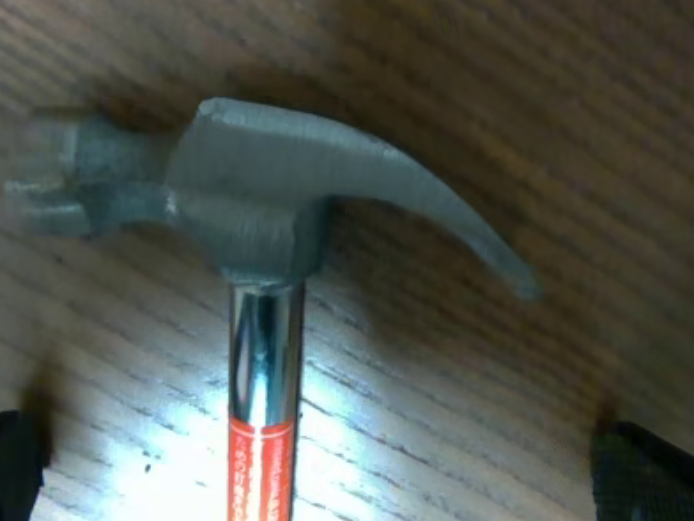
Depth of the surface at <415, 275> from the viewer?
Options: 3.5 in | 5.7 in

3.5 in

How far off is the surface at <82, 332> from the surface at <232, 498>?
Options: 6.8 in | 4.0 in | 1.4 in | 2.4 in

1.4 in

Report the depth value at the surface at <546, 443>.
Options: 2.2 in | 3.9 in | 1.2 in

3.9 in

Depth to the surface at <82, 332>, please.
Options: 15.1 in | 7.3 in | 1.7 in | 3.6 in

3.6 in

